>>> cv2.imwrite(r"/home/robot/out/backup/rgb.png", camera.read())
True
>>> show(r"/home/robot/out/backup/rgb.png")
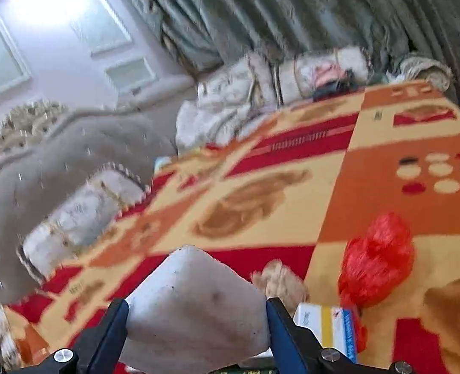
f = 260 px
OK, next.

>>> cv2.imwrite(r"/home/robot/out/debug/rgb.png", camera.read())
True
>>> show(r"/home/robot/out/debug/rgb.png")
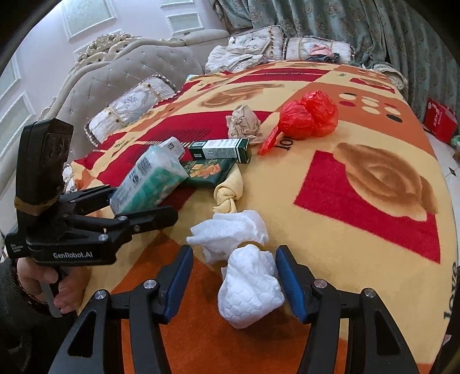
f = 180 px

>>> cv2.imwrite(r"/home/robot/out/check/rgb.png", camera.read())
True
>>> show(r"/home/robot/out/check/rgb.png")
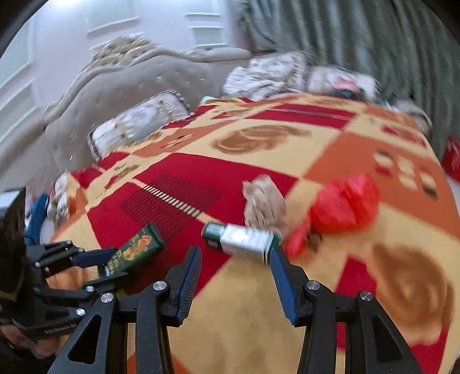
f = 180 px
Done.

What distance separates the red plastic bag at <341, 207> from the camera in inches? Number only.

5.6

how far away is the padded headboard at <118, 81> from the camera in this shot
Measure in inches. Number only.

36.1

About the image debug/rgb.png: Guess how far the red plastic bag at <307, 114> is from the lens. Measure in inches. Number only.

6.8

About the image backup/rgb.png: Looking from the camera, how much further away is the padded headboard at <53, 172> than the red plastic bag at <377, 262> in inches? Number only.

35.9

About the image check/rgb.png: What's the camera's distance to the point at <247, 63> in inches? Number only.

69.6

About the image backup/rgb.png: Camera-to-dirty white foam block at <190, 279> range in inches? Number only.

3.5

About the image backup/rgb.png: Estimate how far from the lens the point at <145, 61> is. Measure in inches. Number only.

80.0

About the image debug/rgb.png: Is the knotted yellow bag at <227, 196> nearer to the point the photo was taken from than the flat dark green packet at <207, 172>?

Yes

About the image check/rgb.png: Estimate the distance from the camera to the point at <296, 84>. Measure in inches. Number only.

57.0

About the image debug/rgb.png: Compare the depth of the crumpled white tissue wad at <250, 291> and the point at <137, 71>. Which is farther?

point at <137, 71>

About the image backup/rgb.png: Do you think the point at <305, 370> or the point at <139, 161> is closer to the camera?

point at <305, 370>

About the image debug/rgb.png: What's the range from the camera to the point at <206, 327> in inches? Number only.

4.0

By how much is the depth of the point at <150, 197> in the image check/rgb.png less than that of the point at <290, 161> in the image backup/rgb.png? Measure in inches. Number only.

10.0

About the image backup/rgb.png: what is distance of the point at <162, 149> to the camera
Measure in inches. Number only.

65.4

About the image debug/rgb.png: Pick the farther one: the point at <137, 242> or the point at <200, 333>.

point at <137, 242>

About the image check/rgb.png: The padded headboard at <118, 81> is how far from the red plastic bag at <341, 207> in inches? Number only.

53.7

